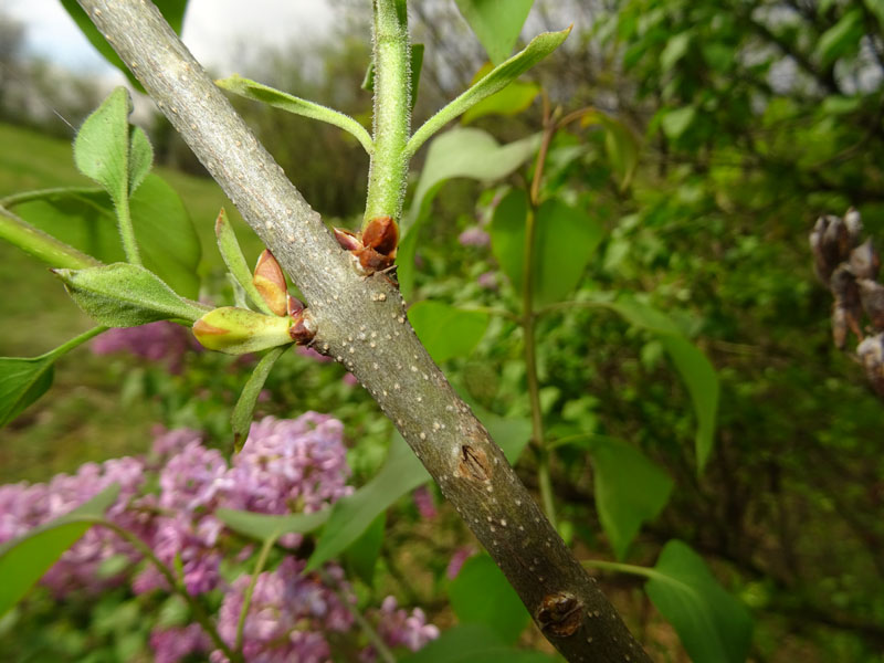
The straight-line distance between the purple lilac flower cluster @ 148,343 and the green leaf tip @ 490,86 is 56.4 centimetres.
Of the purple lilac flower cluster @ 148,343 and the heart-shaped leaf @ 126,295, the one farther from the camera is the purple lilac flower cluster.
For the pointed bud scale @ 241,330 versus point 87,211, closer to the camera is the pointed bud scale @ 241,330.
